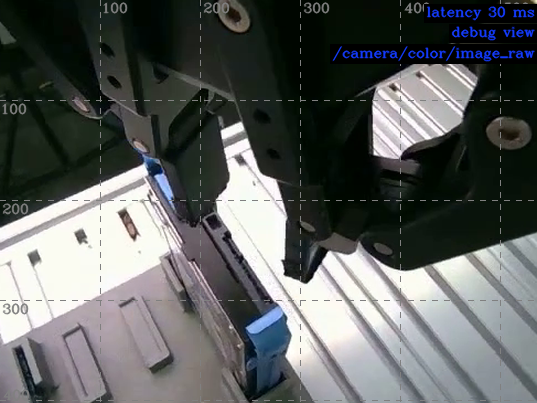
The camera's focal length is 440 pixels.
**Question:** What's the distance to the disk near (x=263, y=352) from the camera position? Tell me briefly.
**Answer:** Somewhere near 18.1 centimeters.

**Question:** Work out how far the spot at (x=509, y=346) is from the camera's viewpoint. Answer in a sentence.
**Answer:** The camera is 34.0 centimeters from the spot at (x=509, y=346).

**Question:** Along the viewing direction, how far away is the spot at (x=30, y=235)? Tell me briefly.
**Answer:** Around 38.0 centimeters.

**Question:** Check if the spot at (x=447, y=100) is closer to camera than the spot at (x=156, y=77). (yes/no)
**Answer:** No.

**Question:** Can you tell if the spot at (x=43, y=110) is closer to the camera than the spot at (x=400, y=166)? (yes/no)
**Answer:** No.

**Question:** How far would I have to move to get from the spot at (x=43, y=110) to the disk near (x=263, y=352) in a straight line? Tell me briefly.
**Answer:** About 152.2 centimeters.

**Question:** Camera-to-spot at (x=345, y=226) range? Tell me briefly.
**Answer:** About 11.0 centimeters from the camera.

